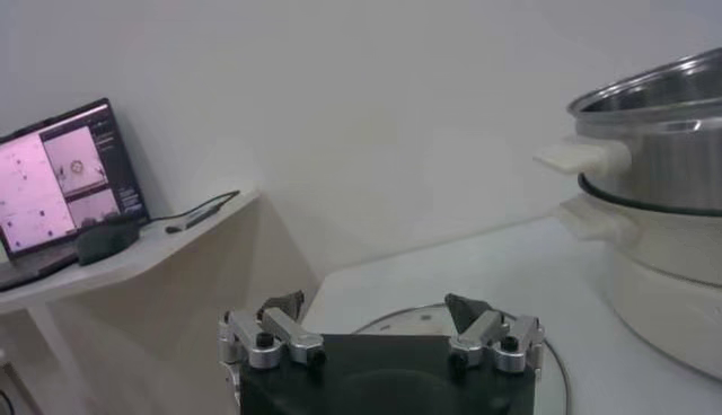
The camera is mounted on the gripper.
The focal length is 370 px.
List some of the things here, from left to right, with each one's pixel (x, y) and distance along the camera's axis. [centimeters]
black laptop: [64, 176]; 75.9 cm
black computer mouse: [102, 241]; 52.0 cm
white electric steamer pot: [644, 152]; 25.9 cm
stainless steel steamer basket: [651, 140]; 25.1 cm

